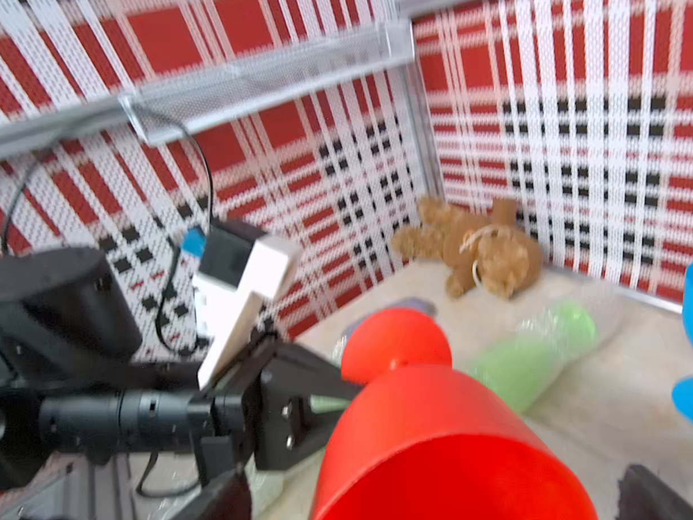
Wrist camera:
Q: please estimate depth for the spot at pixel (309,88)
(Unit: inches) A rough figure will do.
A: 25 in
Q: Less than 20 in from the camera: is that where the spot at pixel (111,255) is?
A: no
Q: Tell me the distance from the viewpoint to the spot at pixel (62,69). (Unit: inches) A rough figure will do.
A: 22 in
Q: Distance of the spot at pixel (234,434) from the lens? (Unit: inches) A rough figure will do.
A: 9 in
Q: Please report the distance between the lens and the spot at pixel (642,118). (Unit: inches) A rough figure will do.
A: 18 in
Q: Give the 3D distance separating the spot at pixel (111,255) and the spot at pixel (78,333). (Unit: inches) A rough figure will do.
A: 18 in
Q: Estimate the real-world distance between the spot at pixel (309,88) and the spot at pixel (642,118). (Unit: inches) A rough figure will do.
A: 20 in
